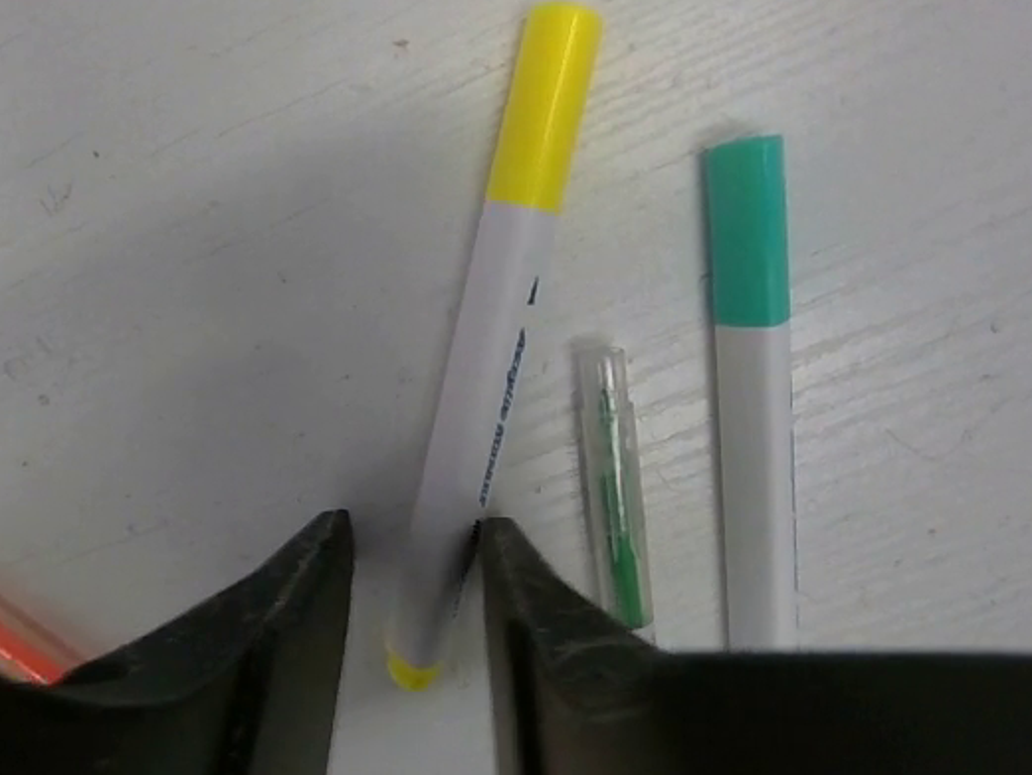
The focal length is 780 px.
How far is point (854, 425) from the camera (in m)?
0.146
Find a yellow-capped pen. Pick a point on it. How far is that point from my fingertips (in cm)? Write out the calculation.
Where the fingertips would meet: at (416, 533), depth ~ 14.9 cm
Yellow-capped pen: at (563, 32), depth ~ 11.9 cm
Ahead = object depth - fingertip depth = 11.9 - 14.9 = -3.0 cm
Right of the fingertips ~ 2.4 cm
Down from the fingertips ~ -8.0 cm
Total distance = sqrt(ahead**2 + right**2 + down**2) = sqrt((-3.0)**2 + 2.4**2 + (-8.0)**2) = 8.9 cm
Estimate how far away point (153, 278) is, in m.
0.137
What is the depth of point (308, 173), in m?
0.132
